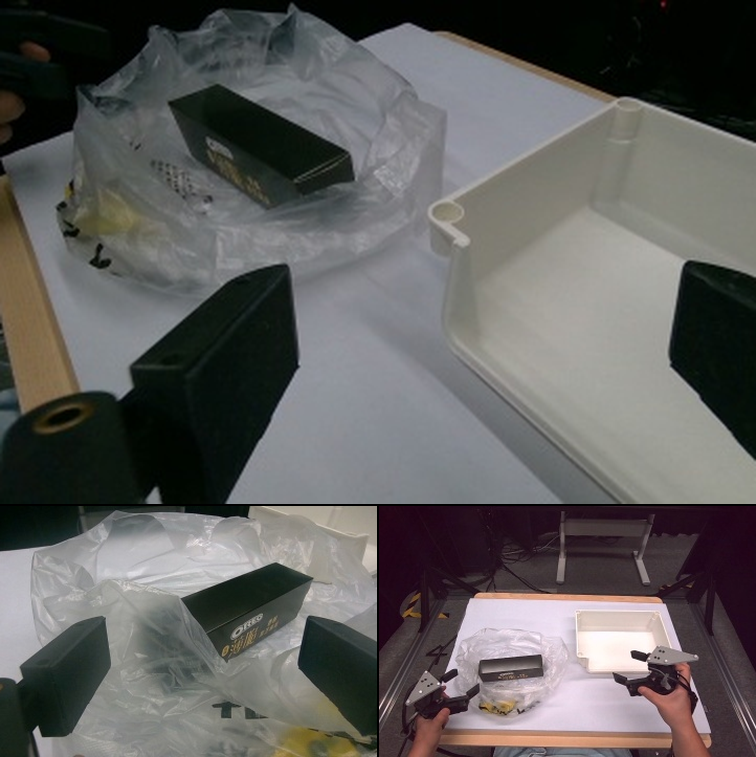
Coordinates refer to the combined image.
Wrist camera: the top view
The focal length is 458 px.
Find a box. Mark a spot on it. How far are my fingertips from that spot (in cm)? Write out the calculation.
Where the fingertips would meet: at (478, 278), depth ≈ 11.2 cm
Box: at (258, 145), depth ≈ 33.0 cm
Forward = object depth - fingertip depth = 33.0 - 11.2 = 21.8 cm
Right of the fingertips ≈ -14.2 cm
Down from the fingertips ≈ -8.3 cm
Distance = sqrt(forward^2 + right^2 + down^2) = sqrt(21.8^2 + (-14.2)^2 + (-8.3)^2) = 27.3 cm
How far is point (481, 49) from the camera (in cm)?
61.9
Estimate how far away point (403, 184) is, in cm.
26.1
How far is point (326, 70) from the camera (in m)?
0.370
